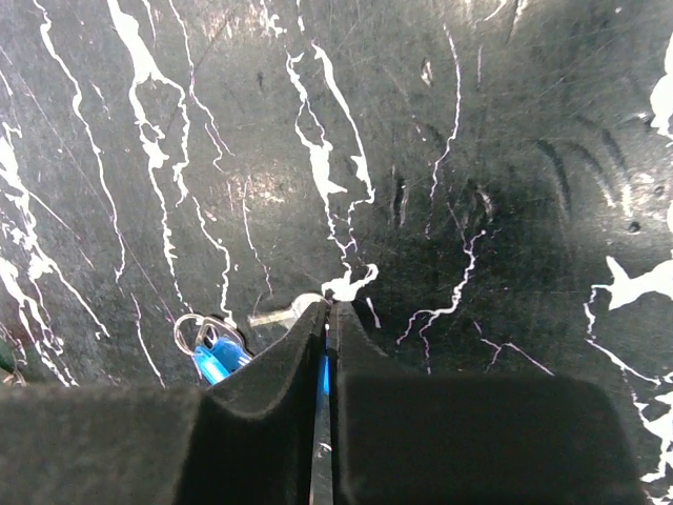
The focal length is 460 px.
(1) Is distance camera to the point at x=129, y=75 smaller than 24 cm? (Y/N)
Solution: Y
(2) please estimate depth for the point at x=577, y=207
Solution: 10.8 cm
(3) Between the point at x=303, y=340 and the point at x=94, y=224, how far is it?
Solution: 13.0 cm
